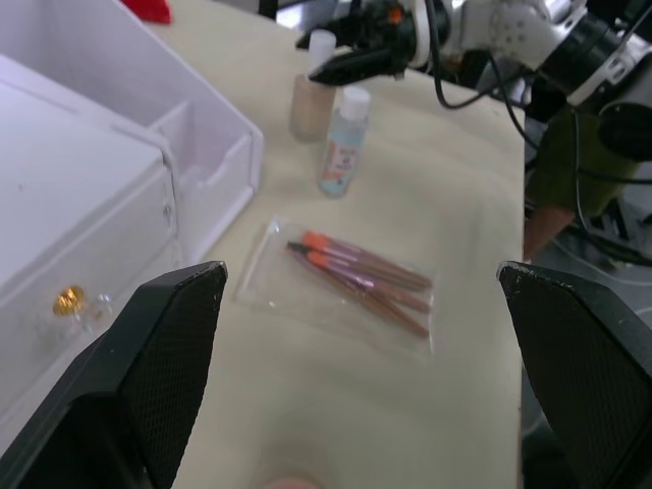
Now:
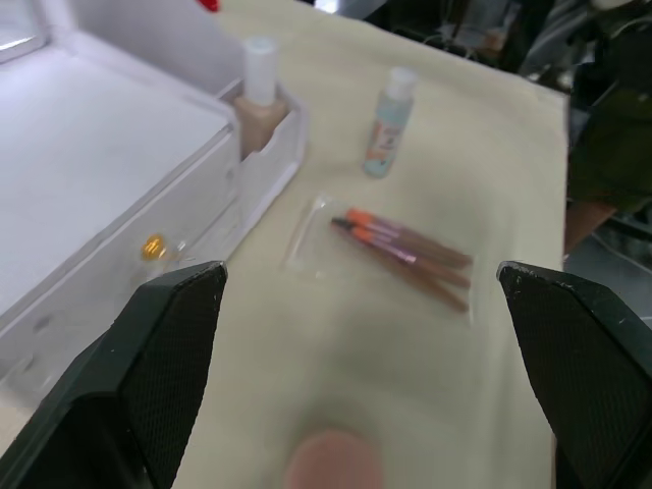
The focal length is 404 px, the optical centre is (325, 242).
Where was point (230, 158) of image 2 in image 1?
[167, 192]
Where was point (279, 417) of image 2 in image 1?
[228, 465]
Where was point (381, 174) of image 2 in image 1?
[338, 194]
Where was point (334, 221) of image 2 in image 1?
[289, 246]
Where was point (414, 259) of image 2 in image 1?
[372, 284]
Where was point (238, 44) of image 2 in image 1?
[183, 63]
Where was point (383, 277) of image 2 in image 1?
[340, 304]
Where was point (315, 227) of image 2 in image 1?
[269, 253]
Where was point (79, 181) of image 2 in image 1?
out of view
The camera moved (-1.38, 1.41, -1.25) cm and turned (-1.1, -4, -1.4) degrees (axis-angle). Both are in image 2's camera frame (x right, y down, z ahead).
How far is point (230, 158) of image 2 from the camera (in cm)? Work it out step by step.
Match in image 1: (167, 192)
Lens distortion: small
Corrected for the turn = (167, 192) rotated by (1.1, 4, 1.4) degrees = (200, 182)
Disparity in x = 200 - 230 = -30 px
Pixels from centre = 200 - 325 = -125 px
Depth = (focal length * move right - pixels from centre * move ahead) / disparity = (404 * (-1.38) - (-125) * (-1.25)) / (-30) = (-557.52 - 156.25) / (-30) = -713.77 / (-30) = 23.8 cm
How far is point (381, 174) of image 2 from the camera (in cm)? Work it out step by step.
Match in image 1: (338, 194)
Lens distortion: small
Corrected for the turn = (338, 194) rotated by (1.1, 4, 1.4) degrees = (368, 187)
Disparity in x = 368 - 381 = -13 px
Pixels from centre = 368 - 325 = 43 px
Depth = (focal length * move right - pixels from centre * move ahead) / disparity = (404 * (-1.38) - 43 * (-1.25)) / (-13) = (-557.52 - (-53.75)) / (-13) = -503.77 / (-13) = 38.8 cm
